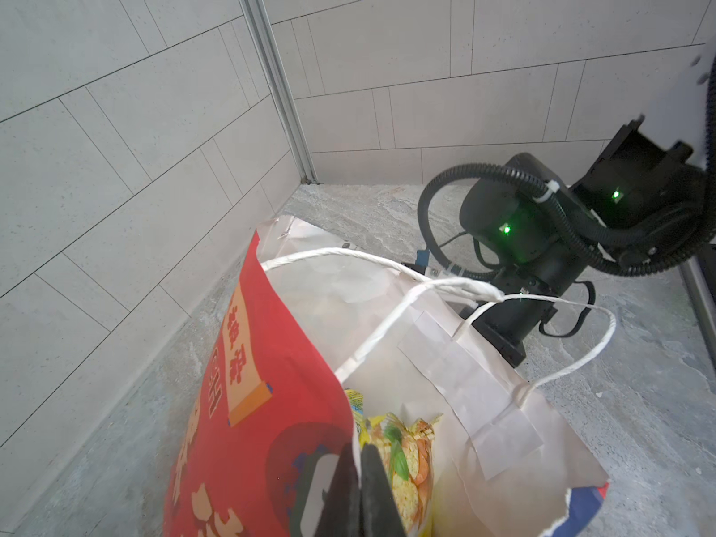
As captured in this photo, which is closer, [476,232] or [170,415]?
[476,232]

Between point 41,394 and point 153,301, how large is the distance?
0.176 metres

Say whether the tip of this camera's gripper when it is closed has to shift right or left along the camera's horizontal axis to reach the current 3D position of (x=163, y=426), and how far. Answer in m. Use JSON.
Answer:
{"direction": "left", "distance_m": 0.270}

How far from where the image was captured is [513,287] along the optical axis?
0.806ft

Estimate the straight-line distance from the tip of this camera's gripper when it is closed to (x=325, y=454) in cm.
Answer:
0.9

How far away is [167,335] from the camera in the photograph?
21.05 inches

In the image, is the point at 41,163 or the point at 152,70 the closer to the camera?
the point at 41,163

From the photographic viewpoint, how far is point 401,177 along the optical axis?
79.9cm

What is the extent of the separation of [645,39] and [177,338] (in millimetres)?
874

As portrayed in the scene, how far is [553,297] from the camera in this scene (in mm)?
236

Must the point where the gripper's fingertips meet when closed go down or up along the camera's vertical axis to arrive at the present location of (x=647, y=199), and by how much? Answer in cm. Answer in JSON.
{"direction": "up", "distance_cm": 9.7}

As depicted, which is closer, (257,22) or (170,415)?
(170,415)

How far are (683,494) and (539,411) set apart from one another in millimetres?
193

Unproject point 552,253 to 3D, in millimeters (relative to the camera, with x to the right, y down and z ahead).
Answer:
(145, -10, 225)

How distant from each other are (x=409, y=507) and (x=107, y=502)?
1.297 ft

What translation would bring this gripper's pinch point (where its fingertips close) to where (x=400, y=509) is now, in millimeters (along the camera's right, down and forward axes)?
(28, 85, 88)

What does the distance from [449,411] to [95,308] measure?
0.506m

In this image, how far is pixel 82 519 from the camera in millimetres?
342

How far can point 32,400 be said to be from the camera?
378mm

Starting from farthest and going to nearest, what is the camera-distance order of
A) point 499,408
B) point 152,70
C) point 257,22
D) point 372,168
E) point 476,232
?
point 372,168, point 257,22, point 152,70, point 476,232, point 499,408

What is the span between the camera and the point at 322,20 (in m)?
0.630

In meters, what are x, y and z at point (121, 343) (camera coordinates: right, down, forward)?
(-0.378, 0.112, 0.469)

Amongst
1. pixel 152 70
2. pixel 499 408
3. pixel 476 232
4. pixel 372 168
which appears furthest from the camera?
pixel 372 168

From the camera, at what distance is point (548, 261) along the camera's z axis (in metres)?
0.226

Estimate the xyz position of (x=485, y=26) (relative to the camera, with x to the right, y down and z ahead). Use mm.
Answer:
(221, -390, 541)

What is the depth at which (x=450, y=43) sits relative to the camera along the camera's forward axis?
0.575 meters

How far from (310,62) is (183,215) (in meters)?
0.425
